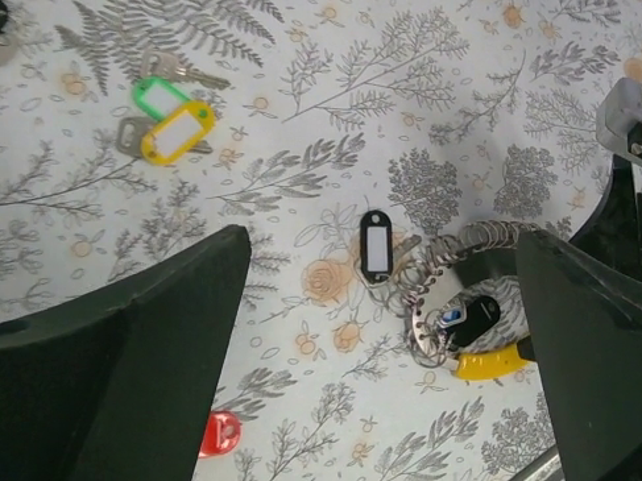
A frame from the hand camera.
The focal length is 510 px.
Along the camera's axes, how far is it from the key at (157, 63) to the red tag at (222, 438) in each of left/right, up/down and forward/back? Report lengths in cm. Use signs: + is right and down and forward. Answer: [5.0, 21.7, -3.2]
In this frame, does nudging the gripper right put more distance between it and the yellow tag at (189, 123)? (Y/N) Answer: Y
in the photo, does the red tag at (222, 438) have to go down or up to get to the yellow tag at (189, 123)? Answer: up
